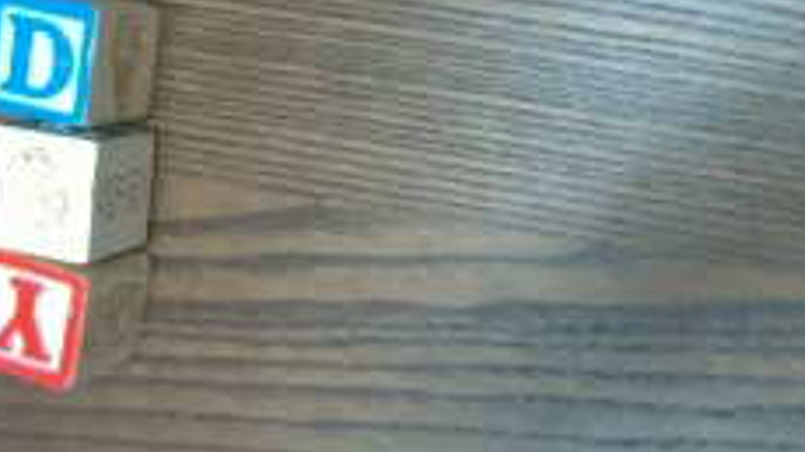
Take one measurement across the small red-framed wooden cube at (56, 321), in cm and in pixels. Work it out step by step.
True size ~ 3.1 cm
Endpoints: (55, 387), (58, 264)
Size in pixels = sqrt((58 - 55)**2 + (387 - 264)**2) = 123 px
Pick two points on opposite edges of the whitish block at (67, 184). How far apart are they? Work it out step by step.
True size ~ 3.1 cm
Endpoints: (66, 260), (69, 134)
Size in pixels = sqrt((69 - 66)**2 + (260 - 134)**2) = 126 px
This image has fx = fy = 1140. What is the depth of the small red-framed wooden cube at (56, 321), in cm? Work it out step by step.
Distance from the camera = focal length * true size / size in pixels = 1140 * 3.1 / 123 = 28.7 cm
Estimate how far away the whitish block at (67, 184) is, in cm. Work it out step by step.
Distance from the camera = focal length * true size / size in pixels = 1140 * 3.1 / 126 = 28.0 cm
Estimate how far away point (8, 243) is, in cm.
27.7
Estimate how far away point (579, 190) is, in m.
0.28
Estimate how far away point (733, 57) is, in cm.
26.7
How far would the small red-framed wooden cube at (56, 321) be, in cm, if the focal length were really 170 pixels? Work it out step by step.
Distance from the camera = focal length * true size / size in pixels = 170 * 3.1 / 123 = 4.3 cm
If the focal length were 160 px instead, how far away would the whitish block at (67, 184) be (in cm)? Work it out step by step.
Distance from the camera = focal length * true size / size in pixels = 160 * 3.1 / 126 = 3.9 cm
